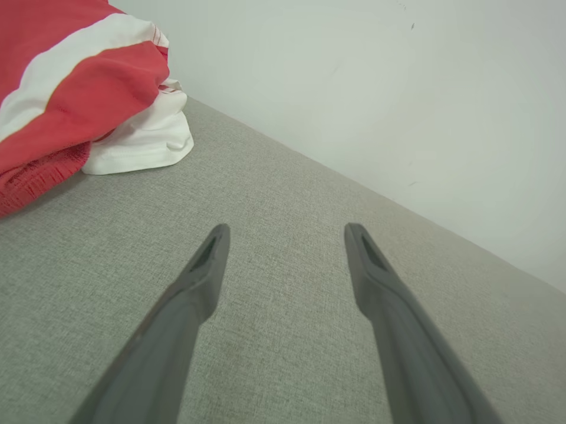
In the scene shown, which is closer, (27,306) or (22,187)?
(27,306)

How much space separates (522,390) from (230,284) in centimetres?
28.9

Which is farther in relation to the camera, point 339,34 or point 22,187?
point 339,34

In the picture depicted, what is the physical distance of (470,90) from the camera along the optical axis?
544mm

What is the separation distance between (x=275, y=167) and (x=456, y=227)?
535mm

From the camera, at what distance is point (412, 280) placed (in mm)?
303

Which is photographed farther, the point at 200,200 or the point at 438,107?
the point at 438,107

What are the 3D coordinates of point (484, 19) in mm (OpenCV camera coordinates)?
(350, -335, 489)

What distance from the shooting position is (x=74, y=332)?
15.3 cm

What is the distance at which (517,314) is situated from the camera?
343mm

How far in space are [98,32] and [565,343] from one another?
624mm

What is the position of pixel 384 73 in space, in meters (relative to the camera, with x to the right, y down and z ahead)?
(0.196, -0.265, 0.553)

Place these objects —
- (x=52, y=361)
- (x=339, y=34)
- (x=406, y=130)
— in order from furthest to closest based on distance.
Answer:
(x=406, y=130) > (x=339, y=34) > (x=52, y=361)

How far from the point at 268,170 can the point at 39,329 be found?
271 mm

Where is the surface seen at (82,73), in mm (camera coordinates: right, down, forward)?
(-147, -102, 209)

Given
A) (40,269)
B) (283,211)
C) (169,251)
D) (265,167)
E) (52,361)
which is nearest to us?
(52,361)

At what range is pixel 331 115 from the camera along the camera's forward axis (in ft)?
1.979

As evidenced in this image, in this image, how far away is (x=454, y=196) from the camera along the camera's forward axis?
0.646 meters

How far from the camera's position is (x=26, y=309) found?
0.152m

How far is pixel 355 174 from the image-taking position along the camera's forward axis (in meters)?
0.656

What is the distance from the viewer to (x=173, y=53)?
0.586 meters

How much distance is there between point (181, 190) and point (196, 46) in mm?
443

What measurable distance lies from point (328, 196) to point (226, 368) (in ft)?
0.828
